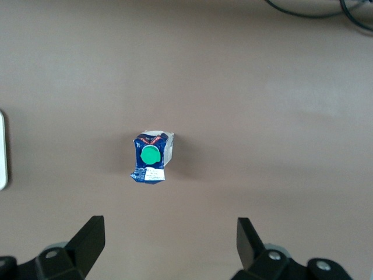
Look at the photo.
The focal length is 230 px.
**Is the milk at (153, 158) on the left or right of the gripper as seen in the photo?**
left

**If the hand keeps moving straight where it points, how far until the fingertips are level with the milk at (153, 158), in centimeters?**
23.3 centimeters

